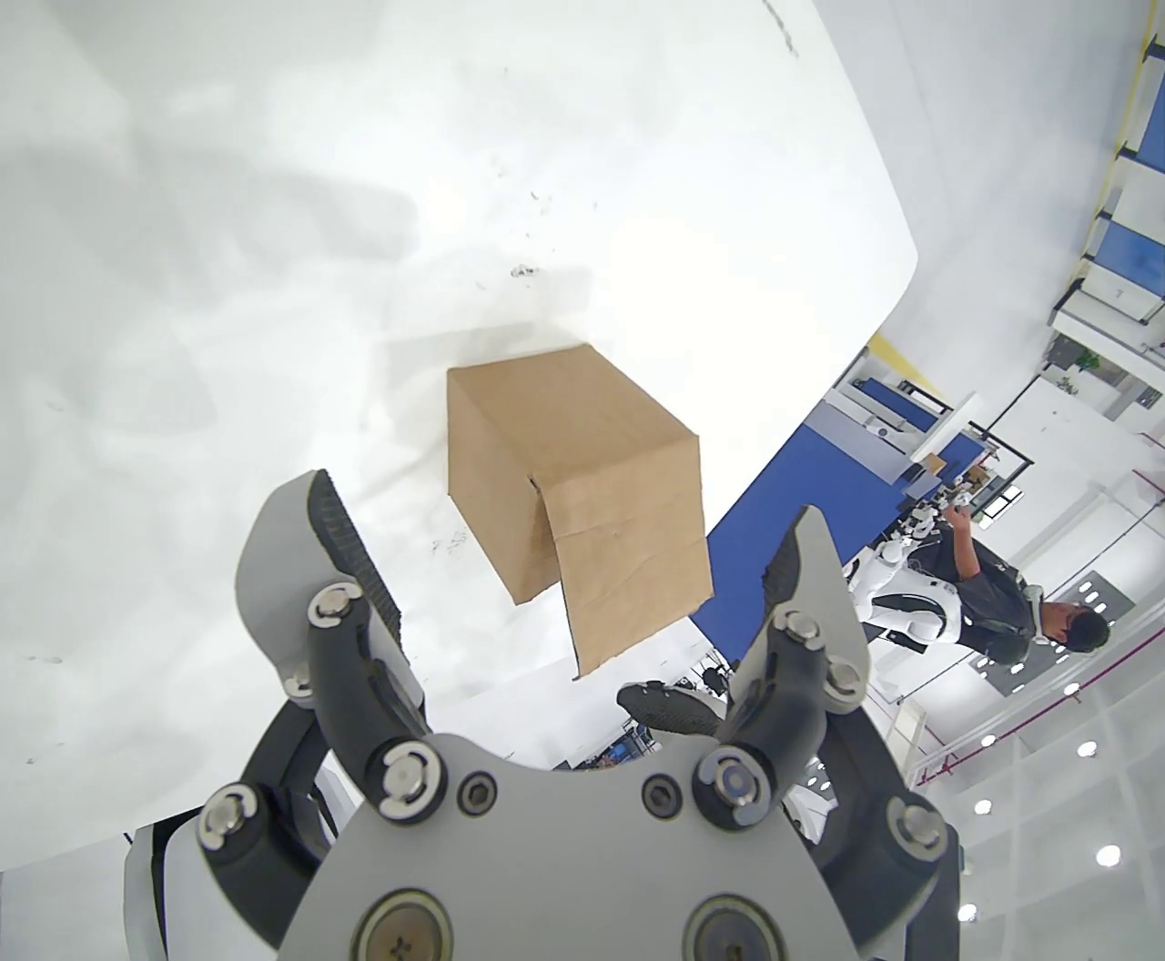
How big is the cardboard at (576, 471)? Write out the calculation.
Real size ≈ 15.0 cm
Edges: (511, 360), (666, 625)
Apparent size = √((666 − 511)² + (625 − 360)²) = 307 px
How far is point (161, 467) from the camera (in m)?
0.149
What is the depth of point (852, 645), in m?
0.083
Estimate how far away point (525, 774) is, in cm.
6.1
